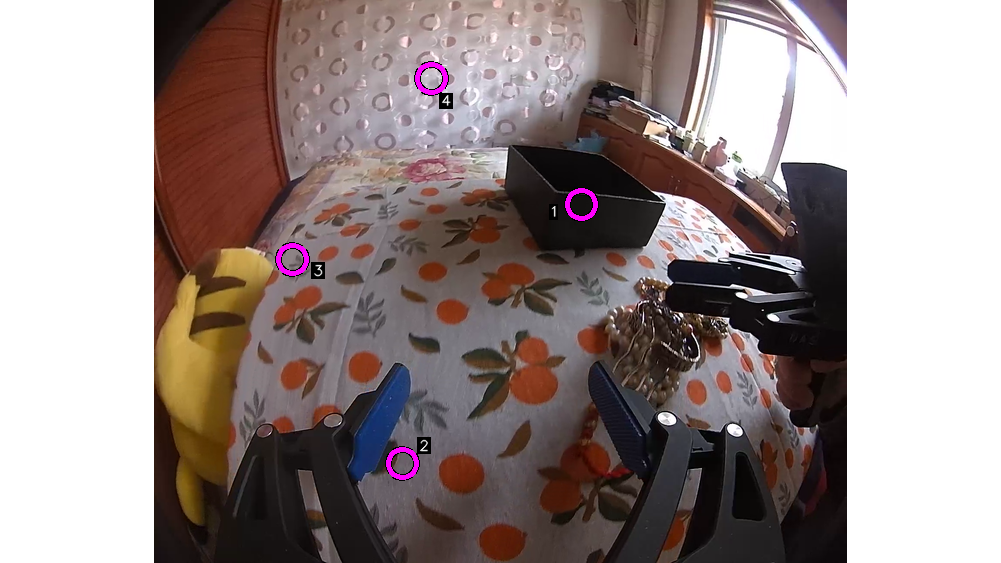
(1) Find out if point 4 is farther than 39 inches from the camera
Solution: Yes.
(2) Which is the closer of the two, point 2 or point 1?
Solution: Point 2.
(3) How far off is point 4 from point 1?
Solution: 77.1 inches.
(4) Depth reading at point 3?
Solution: 7.5 inches.
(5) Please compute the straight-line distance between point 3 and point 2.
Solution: 8.0 inches.
